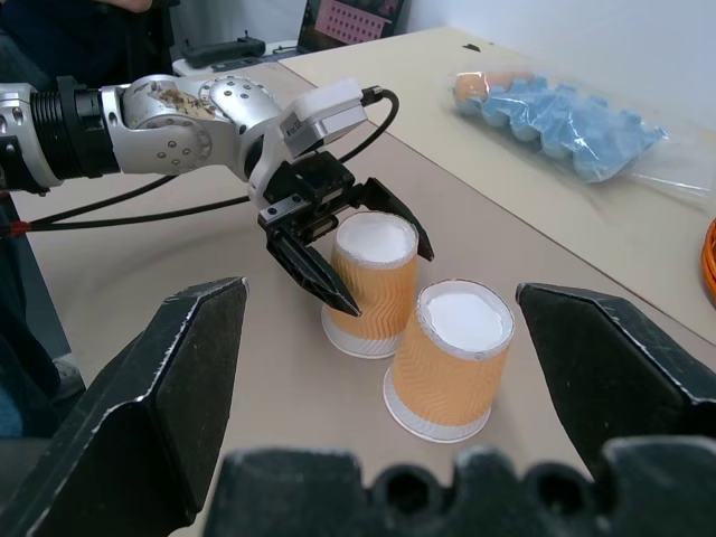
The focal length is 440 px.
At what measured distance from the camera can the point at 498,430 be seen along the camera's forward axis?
267 millimetres

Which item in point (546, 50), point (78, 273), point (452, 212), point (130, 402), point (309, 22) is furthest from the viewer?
point (309, 22)

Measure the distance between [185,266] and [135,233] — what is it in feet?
0.208

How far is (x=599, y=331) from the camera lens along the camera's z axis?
72 millimetres

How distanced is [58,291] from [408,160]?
1.188 ft

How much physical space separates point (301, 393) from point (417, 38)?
0.781m

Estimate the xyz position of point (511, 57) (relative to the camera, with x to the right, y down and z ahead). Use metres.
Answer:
(0.282, -0.367, 0.770)

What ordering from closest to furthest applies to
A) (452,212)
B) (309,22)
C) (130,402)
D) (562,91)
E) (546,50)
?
(130,402) → (452,212) → (562,91) → (546,50) → (309,22)

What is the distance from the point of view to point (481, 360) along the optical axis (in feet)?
0.777

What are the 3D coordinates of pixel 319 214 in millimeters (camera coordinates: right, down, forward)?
(-22, -36, 303)

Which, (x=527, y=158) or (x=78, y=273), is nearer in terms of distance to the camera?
(x=78, y=273)

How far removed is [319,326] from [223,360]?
0.238 metres

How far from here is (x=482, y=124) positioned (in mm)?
576

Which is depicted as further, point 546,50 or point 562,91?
point 546,50

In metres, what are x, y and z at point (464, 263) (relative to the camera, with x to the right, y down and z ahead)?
(0.097, -0.003, 0.378)

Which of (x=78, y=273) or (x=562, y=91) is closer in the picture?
(x=78, y=273)

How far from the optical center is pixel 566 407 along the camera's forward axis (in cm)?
8.3

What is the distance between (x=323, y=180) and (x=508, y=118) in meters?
0.337

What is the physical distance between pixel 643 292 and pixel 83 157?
0.433m

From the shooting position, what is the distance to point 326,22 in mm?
1028

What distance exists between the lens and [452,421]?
266 millimetres

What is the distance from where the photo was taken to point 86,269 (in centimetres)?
34.7

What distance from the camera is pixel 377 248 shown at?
0.278m
